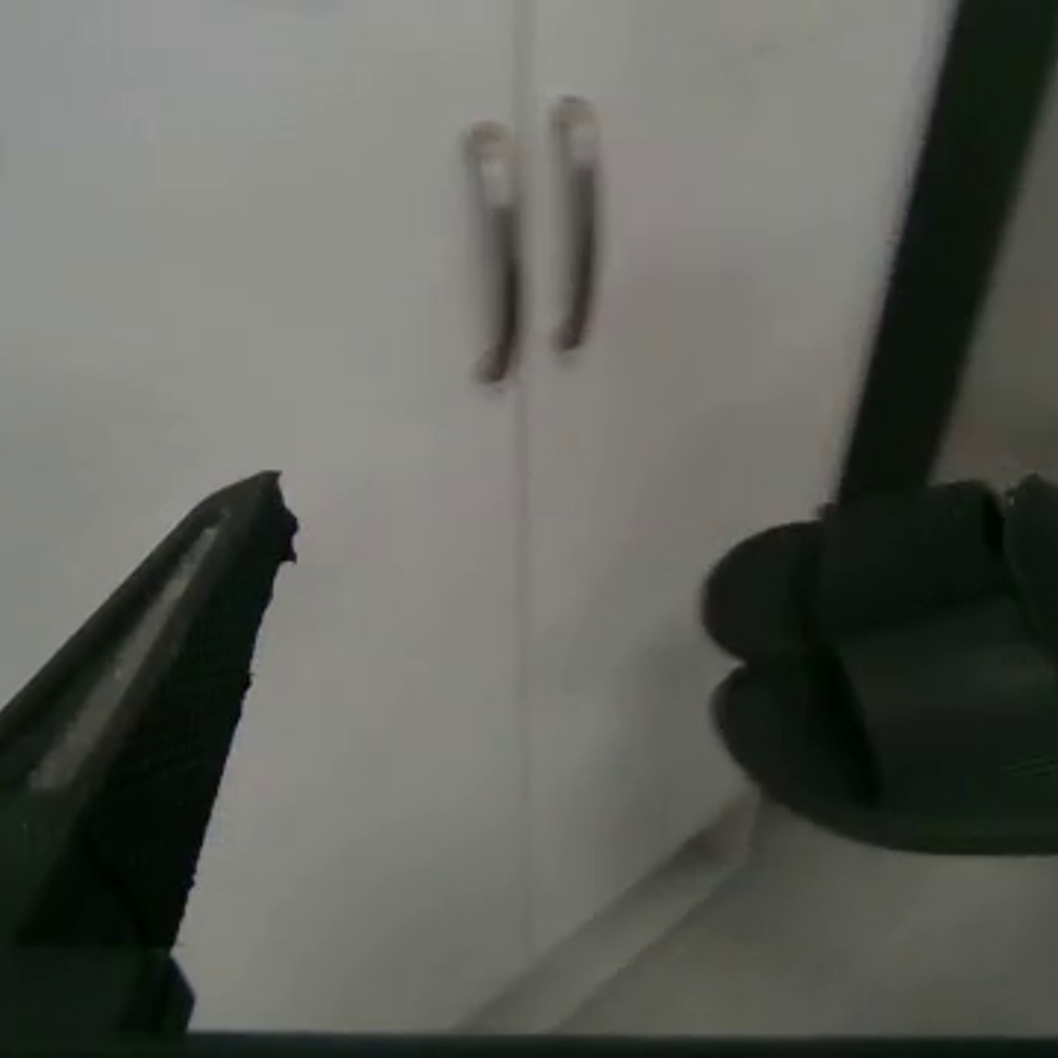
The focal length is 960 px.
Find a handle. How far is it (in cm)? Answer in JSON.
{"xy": [574, 119], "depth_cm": 25.5}
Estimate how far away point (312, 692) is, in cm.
28.1
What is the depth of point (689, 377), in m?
0.34
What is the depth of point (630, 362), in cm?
31.1
